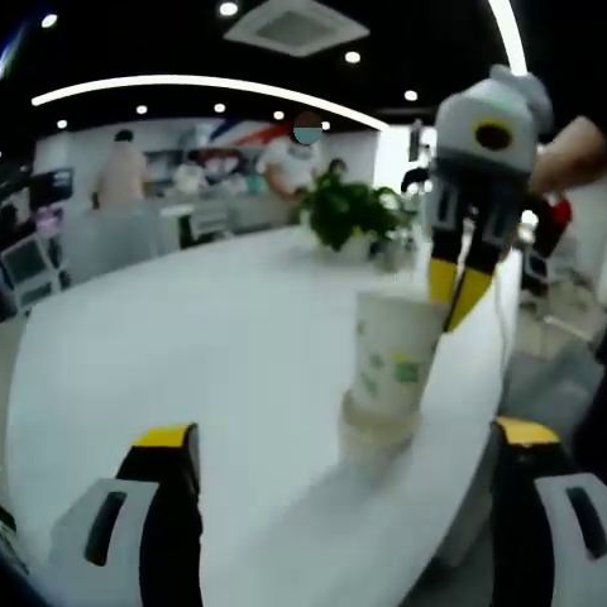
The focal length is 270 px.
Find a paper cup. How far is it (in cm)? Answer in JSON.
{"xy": [398, 329], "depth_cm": 15.9}
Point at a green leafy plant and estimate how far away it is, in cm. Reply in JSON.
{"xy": [344, 209], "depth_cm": 73.8}
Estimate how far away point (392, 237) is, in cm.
83.7
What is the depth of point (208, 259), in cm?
89.5
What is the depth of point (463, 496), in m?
0.225
